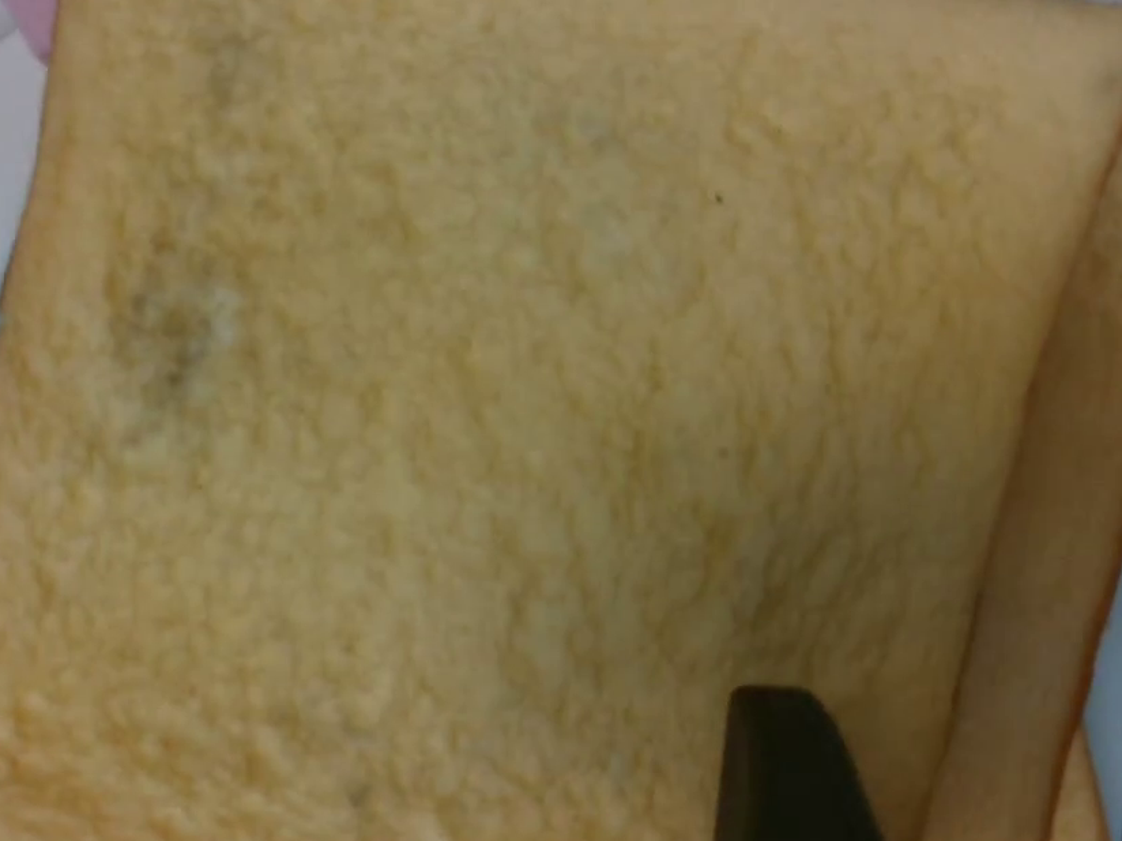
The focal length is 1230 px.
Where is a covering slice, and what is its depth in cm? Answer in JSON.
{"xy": [494, 444], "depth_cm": 13.0}
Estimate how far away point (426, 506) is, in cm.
13.1
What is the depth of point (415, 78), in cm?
13.3
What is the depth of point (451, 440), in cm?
13.1
